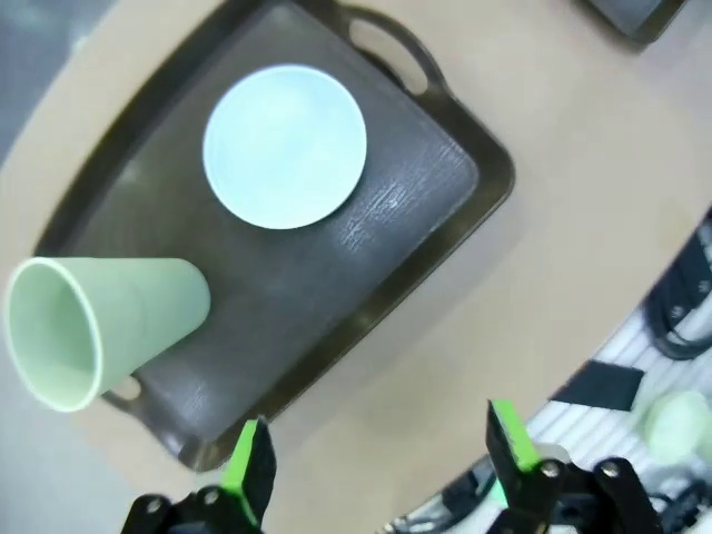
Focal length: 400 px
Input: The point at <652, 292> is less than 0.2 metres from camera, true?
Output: No
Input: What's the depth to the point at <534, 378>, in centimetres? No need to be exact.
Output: Around 32 centimetres.
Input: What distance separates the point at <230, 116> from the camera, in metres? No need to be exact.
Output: It's 0.26 metres away.
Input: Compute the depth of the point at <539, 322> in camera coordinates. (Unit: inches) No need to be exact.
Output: 12 inches.
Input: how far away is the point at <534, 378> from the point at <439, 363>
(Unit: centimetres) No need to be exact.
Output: Just about 9 centimetres.
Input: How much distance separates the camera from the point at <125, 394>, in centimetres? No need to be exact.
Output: Close to 33 centimetres.
